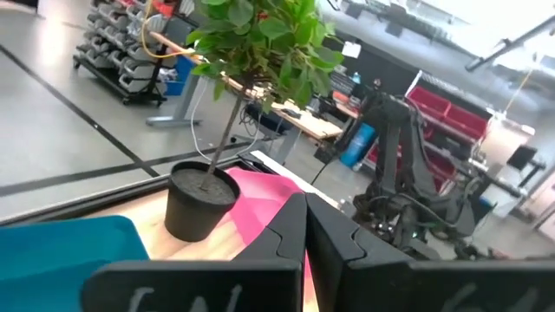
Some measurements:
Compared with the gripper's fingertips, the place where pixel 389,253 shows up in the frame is lower.
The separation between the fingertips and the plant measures 272 mm.
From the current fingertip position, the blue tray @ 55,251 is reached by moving 276 mm to the left, 160 mm down and 173 mm forward.
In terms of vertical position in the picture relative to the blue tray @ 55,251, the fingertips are further up.
